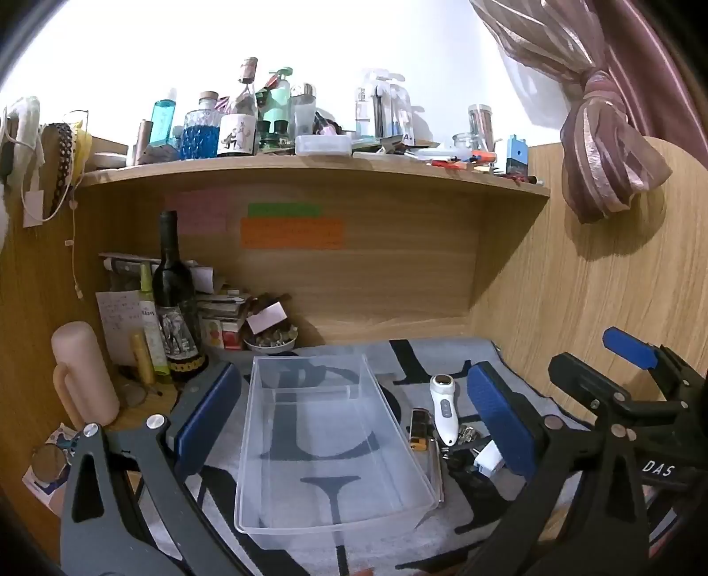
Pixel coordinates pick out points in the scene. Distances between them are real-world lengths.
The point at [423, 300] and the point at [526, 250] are 26.1 centimeters apart.
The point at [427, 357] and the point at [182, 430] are 51.2 centimeters apart.
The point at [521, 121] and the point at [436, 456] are 65.7 centimeters apart.
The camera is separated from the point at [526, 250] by 43.1 centimeters.
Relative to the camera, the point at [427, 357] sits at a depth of 52.2 centimeters.
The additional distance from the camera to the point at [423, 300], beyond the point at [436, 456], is 33.3 centimeters.
